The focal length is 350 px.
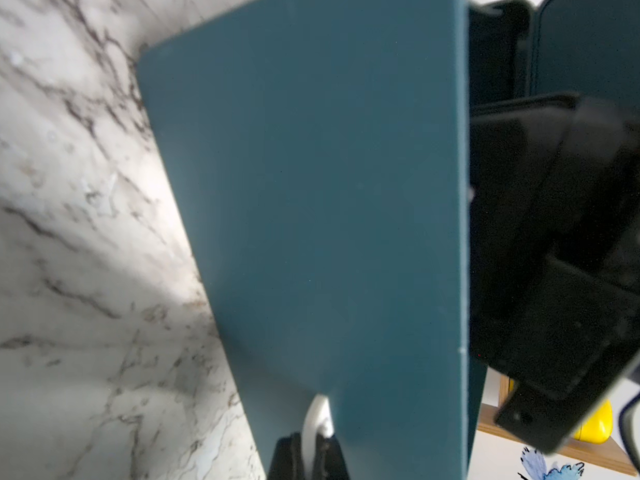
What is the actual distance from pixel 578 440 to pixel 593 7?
551 mm

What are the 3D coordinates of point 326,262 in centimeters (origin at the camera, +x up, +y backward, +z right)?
(-0.5, -7.3, 0.1)

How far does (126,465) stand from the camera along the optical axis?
78 millimetres

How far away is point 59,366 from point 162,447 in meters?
0.036

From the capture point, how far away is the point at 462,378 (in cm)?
6.9

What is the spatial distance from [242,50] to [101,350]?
6.5 cm

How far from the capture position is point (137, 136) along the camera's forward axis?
79 mm

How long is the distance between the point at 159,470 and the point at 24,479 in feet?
0.106

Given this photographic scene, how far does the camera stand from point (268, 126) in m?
0.067

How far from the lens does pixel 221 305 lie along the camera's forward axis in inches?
3.80

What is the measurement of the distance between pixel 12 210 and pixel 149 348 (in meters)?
0.041

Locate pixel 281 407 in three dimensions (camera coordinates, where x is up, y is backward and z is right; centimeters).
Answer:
(-4.7, -10.1, -1.1)

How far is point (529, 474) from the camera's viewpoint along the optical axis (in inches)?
24.15

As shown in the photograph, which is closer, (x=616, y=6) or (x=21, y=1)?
(x=21, y=1)

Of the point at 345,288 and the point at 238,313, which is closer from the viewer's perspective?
the point at 345,288

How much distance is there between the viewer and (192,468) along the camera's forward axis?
0.315 ft

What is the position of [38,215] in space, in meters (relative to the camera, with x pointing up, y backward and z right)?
(0.004, -0.062, -0.052)

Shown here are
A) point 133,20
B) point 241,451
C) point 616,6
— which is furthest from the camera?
point 616,6

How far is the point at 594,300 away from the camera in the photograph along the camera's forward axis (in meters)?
0.077

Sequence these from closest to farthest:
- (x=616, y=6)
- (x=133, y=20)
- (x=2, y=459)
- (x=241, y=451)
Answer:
1. (x=2, y=459)
2. (x=133, y=20)
3. (x=241, y=451)
4. (x=616, y=6)

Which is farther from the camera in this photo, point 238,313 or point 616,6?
point 616,6

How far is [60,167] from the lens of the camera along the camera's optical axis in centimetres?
6.6

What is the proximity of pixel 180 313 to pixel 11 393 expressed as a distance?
3.8 centimetres
